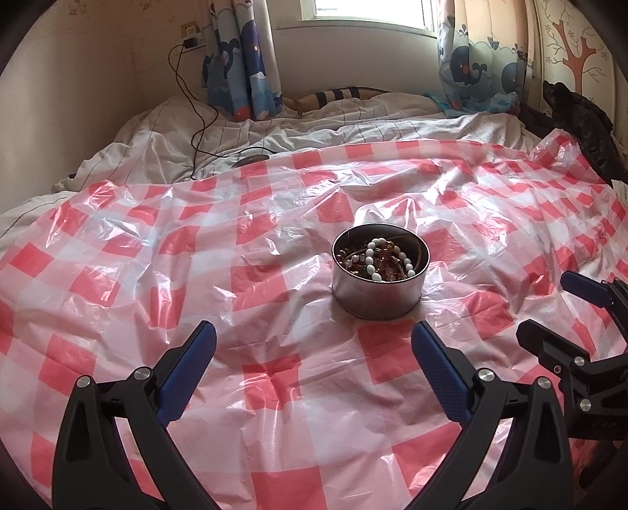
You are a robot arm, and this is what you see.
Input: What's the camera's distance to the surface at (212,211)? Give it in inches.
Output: Around 14.9 inches.
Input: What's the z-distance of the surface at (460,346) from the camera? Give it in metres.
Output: 0.174 metres, roughly.
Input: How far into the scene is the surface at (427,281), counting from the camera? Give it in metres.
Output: Depth: 0.246 metres.
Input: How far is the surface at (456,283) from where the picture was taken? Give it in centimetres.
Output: That's 23.3 centimetres.
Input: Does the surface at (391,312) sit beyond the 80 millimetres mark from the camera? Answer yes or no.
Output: yes
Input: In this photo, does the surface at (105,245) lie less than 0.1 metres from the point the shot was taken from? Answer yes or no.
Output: no
